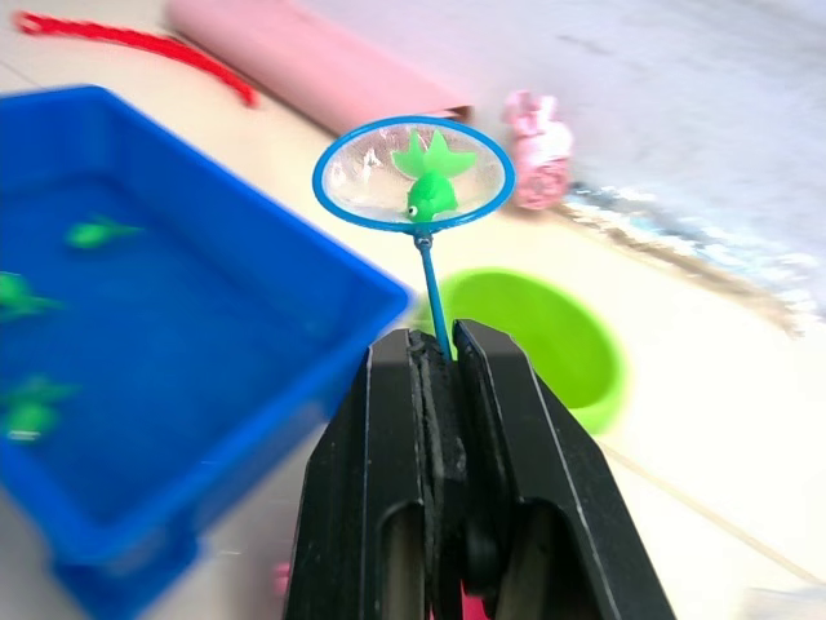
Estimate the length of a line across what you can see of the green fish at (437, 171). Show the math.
Physical size ≈ 2.2 cm
Opposite edges: (413, 178), (475, 162)
Size in pixels = sqrt((475 - 413)^2 + (178 - 162)^2) = 64 px
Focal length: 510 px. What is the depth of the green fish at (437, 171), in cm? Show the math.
Distance = focal length * physical size / size in pixels = 510 * 2.2 / 64 = 17.5 cm
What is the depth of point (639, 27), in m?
0.508
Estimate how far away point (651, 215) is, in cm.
56.3
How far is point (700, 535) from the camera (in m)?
0.319
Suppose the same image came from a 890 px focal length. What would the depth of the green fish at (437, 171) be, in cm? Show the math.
Distance = focal length * physical size / size in pixels = 890 * 2.2 / 64 = 30.6 cm
